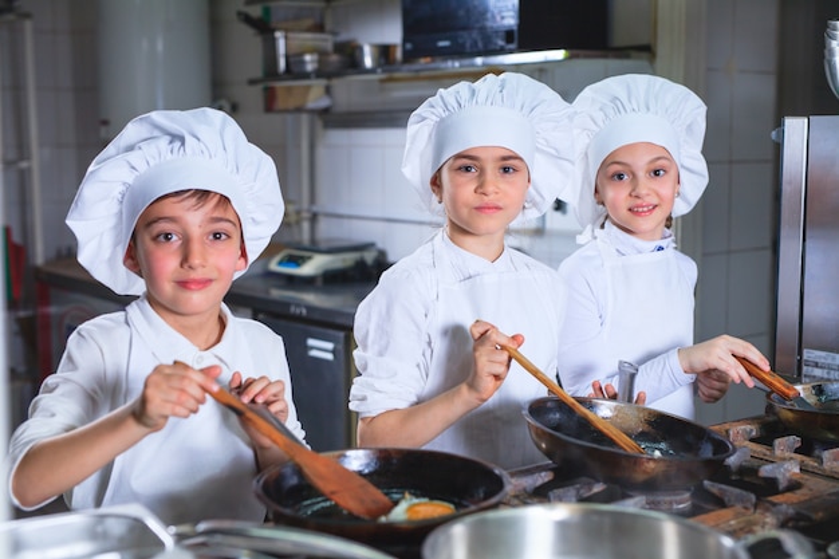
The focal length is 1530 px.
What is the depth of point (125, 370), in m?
2.027
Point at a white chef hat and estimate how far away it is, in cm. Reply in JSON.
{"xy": [166, 172], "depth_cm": 201.0}
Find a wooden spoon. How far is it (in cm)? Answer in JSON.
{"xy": [316, 465], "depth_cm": 173.1}
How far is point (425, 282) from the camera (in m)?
2.277
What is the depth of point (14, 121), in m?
4.894
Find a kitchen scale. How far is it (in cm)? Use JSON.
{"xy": [322, 258], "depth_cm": 394.4}
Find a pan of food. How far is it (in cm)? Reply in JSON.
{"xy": [398, 480], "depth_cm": 182.9}
